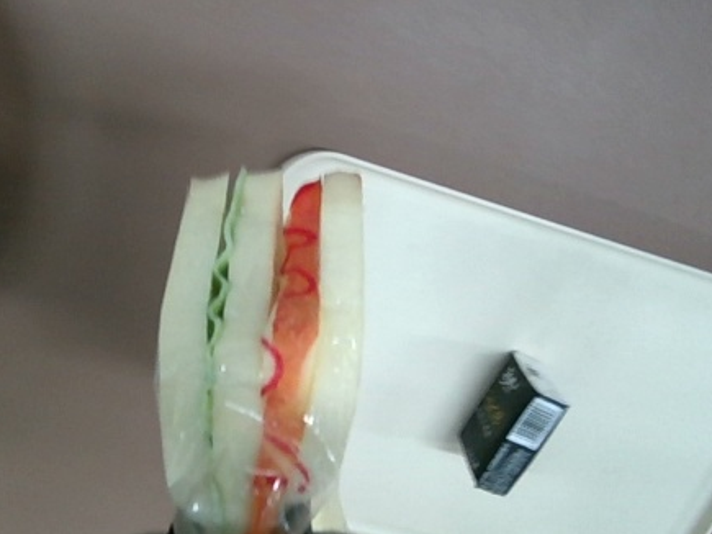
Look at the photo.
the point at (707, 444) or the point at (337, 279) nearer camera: point at (337, 279)
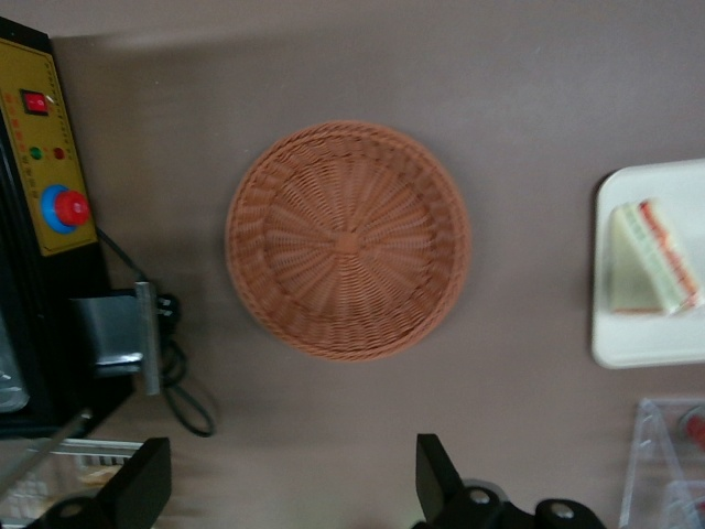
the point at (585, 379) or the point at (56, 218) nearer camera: point at (56, 218)
